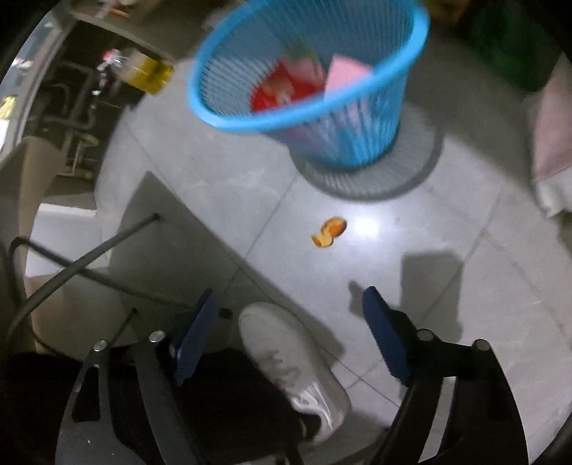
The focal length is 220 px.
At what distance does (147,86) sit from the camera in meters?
0.65

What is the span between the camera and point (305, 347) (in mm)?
318

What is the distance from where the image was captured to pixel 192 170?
501 mm

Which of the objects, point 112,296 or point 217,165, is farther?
point 112,296

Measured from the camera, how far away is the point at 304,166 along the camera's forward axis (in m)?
0.37

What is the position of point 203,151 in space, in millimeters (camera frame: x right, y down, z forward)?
(-219, -206, 489)

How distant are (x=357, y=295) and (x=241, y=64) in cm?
37.8

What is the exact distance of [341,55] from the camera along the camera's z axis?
0.826 feet

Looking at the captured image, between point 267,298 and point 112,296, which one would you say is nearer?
point 267,298

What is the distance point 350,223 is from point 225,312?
0.30 meters

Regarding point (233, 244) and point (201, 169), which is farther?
point (201, 169)

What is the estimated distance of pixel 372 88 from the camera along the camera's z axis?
0.11 m

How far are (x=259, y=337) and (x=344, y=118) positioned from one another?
0.31 meters

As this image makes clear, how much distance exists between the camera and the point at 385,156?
30.8 cm

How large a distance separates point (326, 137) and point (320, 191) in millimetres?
170

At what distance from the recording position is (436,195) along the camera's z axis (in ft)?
0.89

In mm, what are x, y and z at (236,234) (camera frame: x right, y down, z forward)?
(-108, 0, 419)

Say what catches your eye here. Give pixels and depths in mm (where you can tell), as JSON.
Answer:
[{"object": "blue mesh wastebasket", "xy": [311, 85]}, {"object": "small orange scrap", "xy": [329, 231], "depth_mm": 324}, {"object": "white shoe", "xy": [289, 361], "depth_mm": 290}, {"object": "grey tiled floor", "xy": [446, 233], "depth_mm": 260}]
